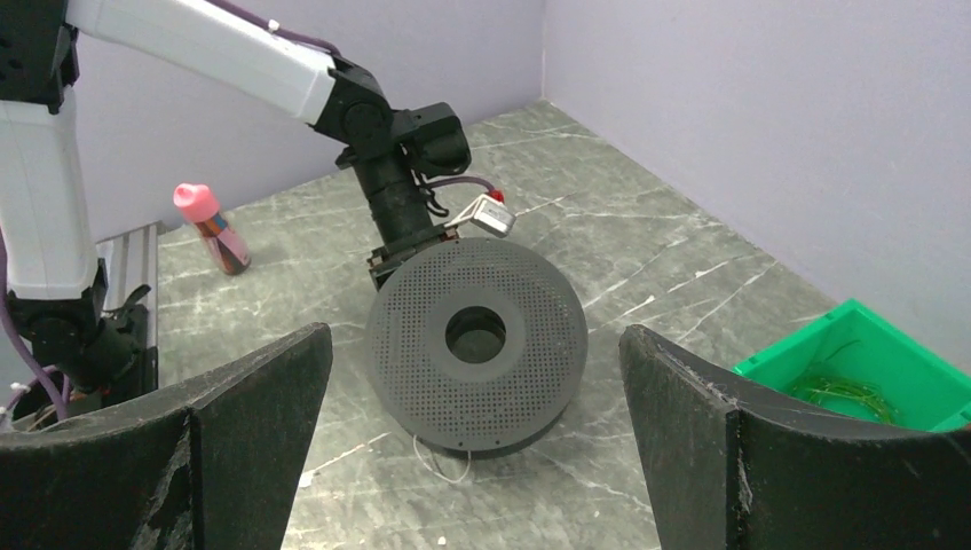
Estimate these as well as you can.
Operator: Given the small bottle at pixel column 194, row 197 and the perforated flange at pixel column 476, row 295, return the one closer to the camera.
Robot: the perforated flange
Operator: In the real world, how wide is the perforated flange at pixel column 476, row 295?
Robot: 18.6 centimetres
